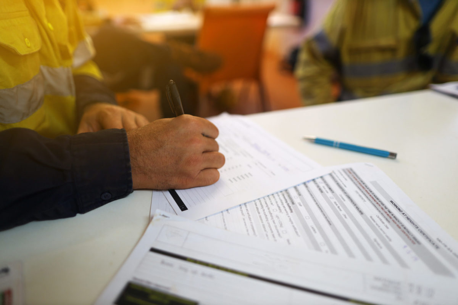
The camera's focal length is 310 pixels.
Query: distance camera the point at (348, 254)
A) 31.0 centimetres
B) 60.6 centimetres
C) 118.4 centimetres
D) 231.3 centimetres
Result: A)
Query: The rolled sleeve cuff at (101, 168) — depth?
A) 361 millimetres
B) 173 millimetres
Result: A)
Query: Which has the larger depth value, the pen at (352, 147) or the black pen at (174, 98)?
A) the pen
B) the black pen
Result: A)
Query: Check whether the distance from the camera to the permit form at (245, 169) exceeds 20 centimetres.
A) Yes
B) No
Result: A)
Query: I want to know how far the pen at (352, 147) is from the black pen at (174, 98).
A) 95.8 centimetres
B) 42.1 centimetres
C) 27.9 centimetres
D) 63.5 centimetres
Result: C)
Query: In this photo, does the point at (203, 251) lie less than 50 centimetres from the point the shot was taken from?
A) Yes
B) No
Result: A)
